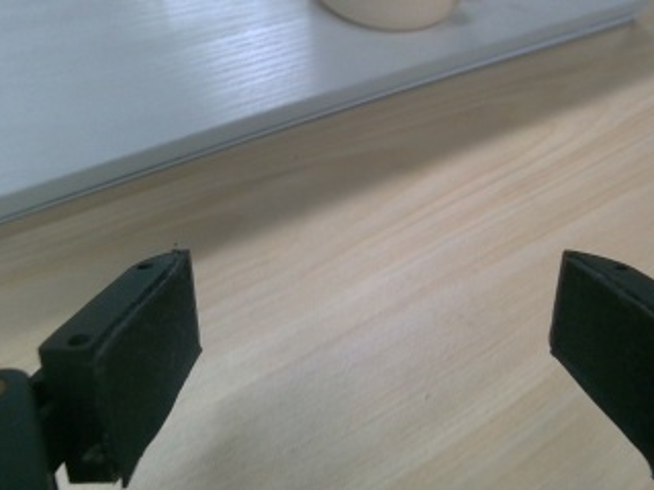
- So how far is pixel column 432, row 256 from the pale shelf board at pixel column 99, row 92?
(A) 28 centimetres (B) 15 centimetres (C) 95 centimetres (D) 52 centimetres
- (B)
- I'd like the distance from the camera to pixel column 481, row 303.
(A) 11 centimetres (B) 16 centimetres
- (B)
- Does the pale shelf board at pixel column 99, row 92 sit beyond the 8 centimetres mark from the camera?
(A) No (B) Yes
- (B)
- What is the distance between the camera and pixel column 176, row 29?
(A) 21 centimetres (B) 13 centimetres (C) 7 centimetres
- (A)
- pixel column 530, row 354 further from lens than pixel column 225, row 68
(A) Yes (B) No
- (B)
- how far behind pixel column 56, row 309, depth-wise, is pixel column 532, row 119?
(A) 25 centimetres (B) 17 centimetres (C) 8 centimetres (D) 11 centimetres
- (C)
- I want to know how far pixel column 432, row 256 is from the camera.
(A) 17 centimetres (B) 28 centimetres (C) 45 centimetres (D) 11 centimetres
- (A)
